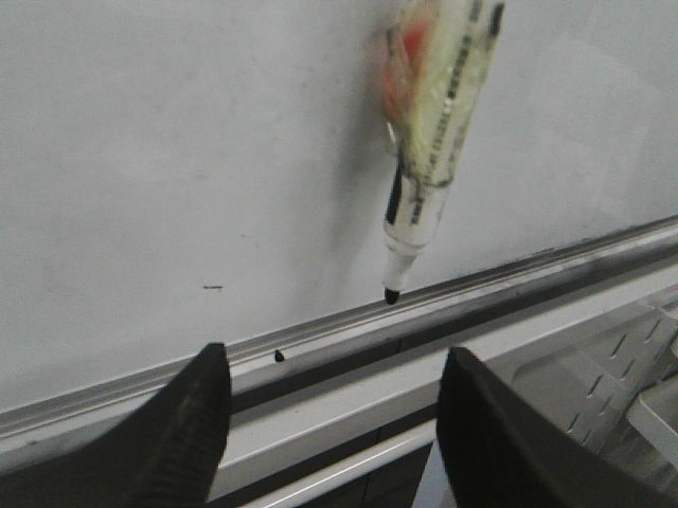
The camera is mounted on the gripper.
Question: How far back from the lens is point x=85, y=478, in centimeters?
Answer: 6.4

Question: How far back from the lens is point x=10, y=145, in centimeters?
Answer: 10.2

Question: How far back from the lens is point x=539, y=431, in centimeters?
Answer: 8.1

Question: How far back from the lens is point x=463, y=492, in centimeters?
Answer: 9.8

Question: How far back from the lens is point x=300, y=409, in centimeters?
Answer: 20.5

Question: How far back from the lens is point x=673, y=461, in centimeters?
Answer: 43.1

